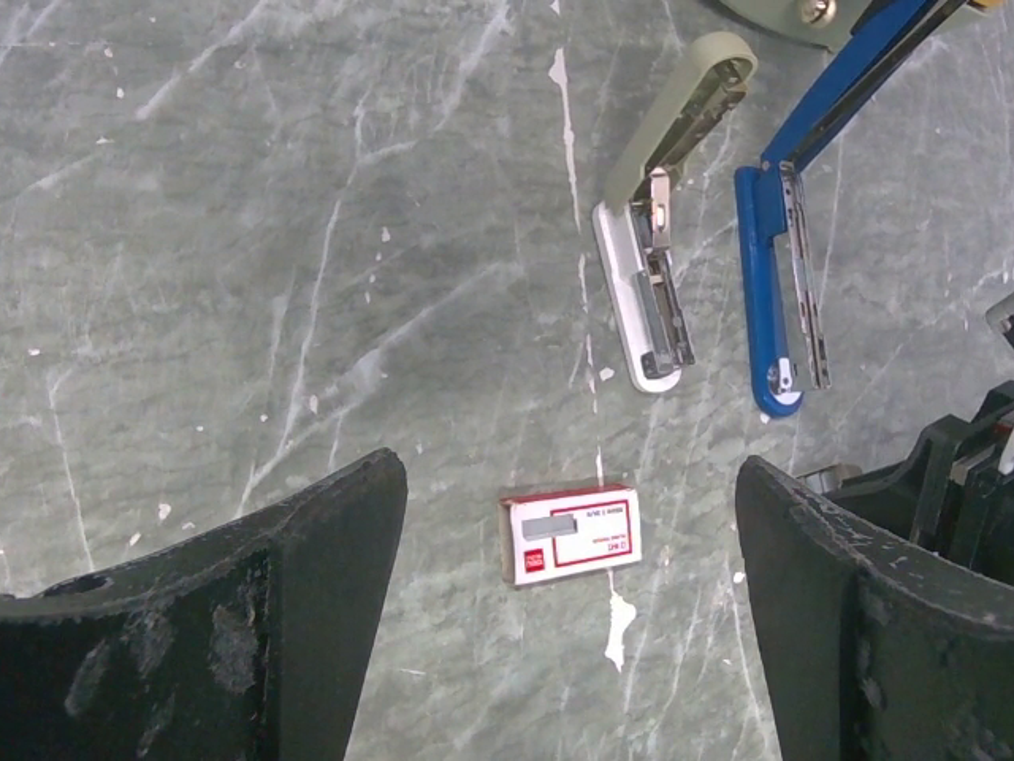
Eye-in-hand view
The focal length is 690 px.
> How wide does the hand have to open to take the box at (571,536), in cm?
4.0
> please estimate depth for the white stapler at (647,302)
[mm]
354
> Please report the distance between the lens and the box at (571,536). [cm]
32.4
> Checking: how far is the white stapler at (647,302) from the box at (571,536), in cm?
12.4
